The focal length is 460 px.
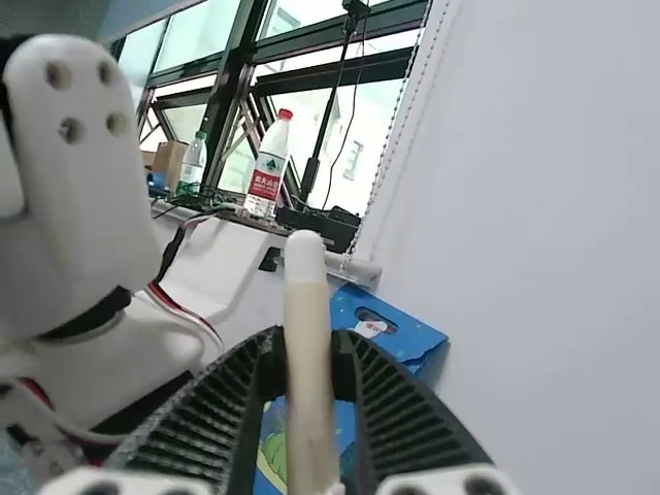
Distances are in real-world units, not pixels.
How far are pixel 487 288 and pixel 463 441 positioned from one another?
0.45 m

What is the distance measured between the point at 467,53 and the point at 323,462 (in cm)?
61.7

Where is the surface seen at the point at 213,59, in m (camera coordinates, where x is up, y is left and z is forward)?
(0.598, 0.398, 1.478)

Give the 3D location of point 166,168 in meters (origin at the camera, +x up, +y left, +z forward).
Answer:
(0.225, 0.489, 1.318)

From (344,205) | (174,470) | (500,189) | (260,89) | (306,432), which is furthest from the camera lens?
(260,89)

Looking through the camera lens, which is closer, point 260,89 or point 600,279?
point 600,279

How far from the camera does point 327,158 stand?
934mm

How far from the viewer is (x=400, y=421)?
3.59 inches

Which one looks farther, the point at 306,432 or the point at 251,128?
the point at 251,128

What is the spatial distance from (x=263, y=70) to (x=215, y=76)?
0.29m

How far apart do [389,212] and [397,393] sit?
0.55 metres

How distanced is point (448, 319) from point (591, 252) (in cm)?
16.5

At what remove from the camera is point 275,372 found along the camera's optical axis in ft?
0.39

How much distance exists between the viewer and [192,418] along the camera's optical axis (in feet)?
0.30

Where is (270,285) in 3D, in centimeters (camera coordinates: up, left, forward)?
(-6.3, 11.8, 79.3)

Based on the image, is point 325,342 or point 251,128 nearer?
point 325,342

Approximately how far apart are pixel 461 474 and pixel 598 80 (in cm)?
52.8

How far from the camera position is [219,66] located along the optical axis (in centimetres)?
134.9

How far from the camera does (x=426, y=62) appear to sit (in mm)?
665

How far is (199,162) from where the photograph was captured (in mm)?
1254

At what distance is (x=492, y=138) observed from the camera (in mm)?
559

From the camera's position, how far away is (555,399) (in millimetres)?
434

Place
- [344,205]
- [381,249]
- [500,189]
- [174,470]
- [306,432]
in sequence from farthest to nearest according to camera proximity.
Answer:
[344,205] → [381,249] → [500,189] → [306,432] → [174,470]
